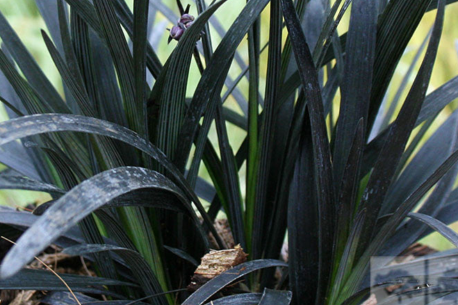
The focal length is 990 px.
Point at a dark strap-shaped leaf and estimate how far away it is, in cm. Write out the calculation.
Position in the image: (90, 203)
Endpoints: (1, 264), (163, 176)
Size in pixels = sqrt((163 - 1)^2 + (264 - 176)^2) = 184 px
Real size ≈ 4.5 cm
Depth = focal length * real size / size in pixels = 990 * 4.5 / 184 = 24.2 cm
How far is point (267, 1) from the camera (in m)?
0.301
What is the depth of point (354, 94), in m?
0.309
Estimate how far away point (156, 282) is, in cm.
31.6
